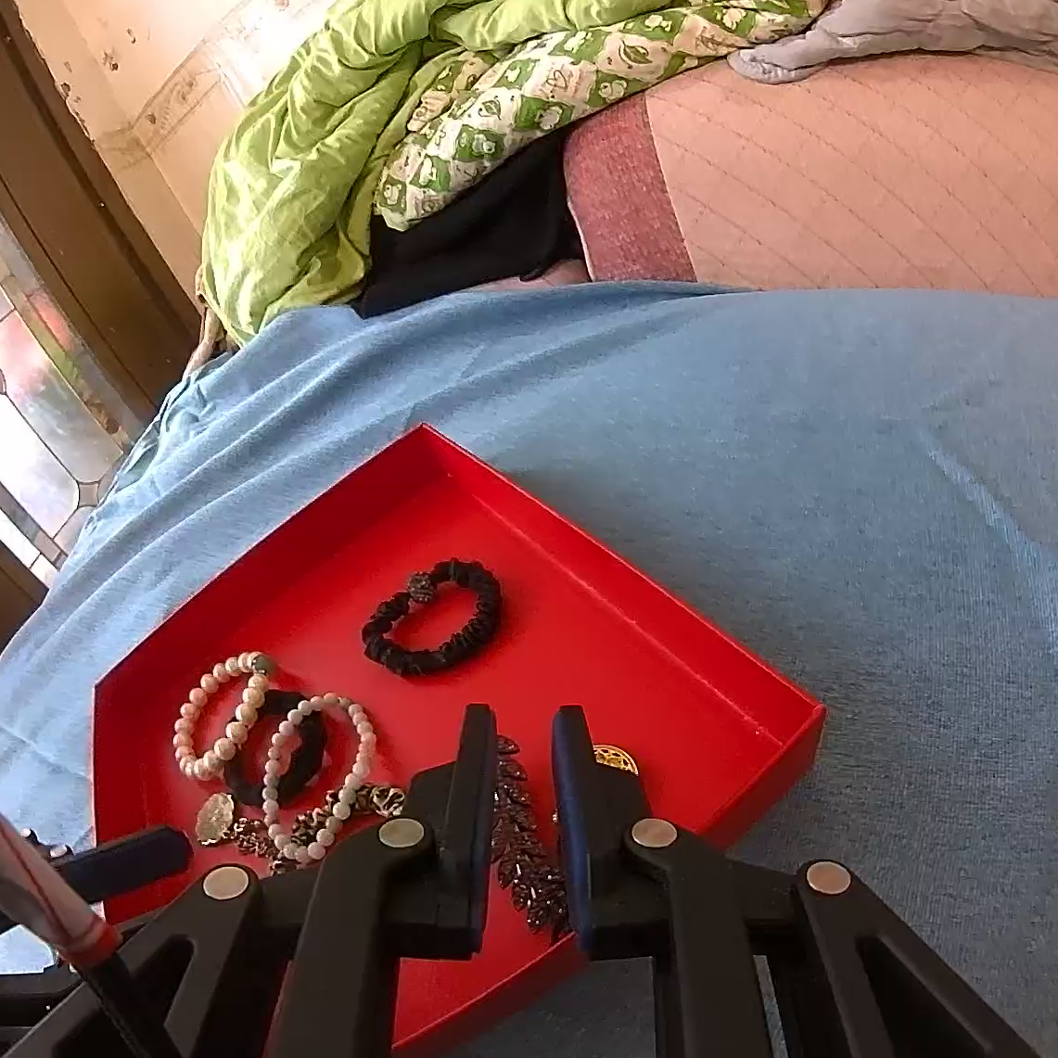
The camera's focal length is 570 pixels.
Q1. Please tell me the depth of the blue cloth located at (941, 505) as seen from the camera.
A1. 17.4 cm from the camera.

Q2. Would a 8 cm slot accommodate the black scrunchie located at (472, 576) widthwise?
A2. yes

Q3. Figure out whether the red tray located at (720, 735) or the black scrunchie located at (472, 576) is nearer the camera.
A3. The red tray is nearer the lens.

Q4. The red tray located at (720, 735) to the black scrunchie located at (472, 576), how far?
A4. Just about 11.6 cm.

